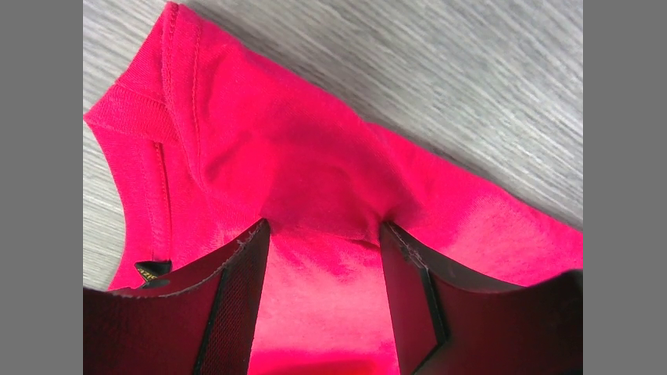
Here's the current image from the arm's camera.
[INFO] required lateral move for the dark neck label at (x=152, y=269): Left
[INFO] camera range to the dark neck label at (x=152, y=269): 6.1 inches
